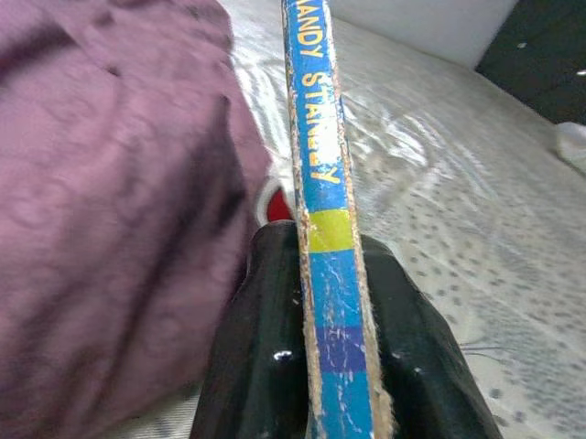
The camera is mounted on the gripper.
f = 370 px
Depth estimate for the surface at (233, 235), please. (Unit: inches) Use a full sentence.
From the lens, the surface at (233, 235) is about 6.0 inches away.
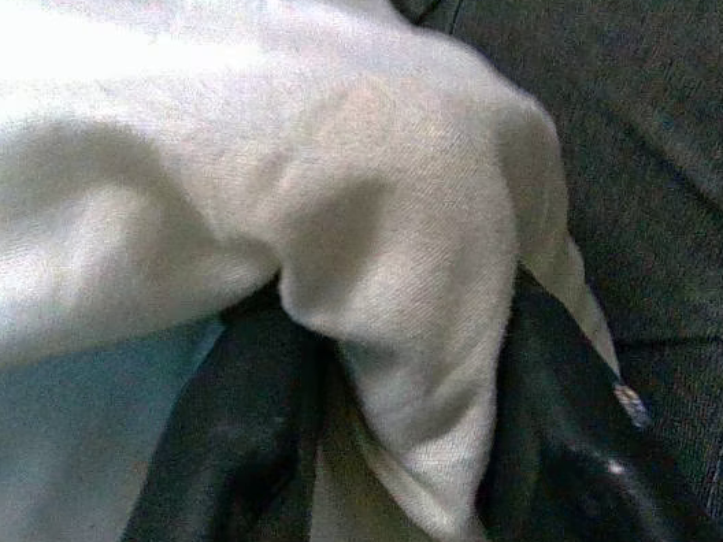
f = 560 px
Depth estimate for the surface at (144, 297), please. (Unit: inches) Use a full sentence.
From the lens, the surface at (144, 297) is about 2.4 inches away.
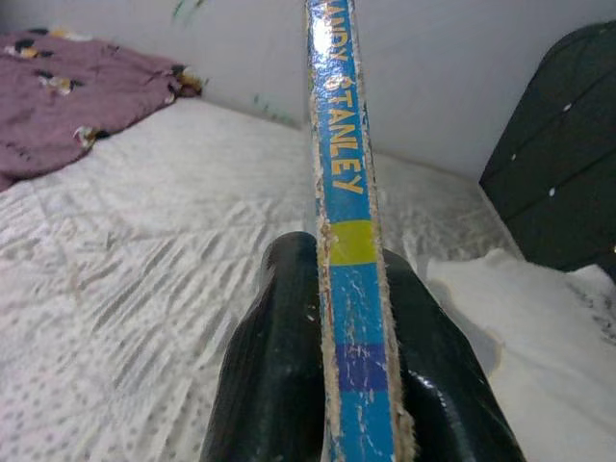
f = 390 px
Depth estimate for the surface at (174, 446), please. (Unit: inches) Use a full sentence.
From the lens, the surface at (174, 446) is about 16.4 inches away.
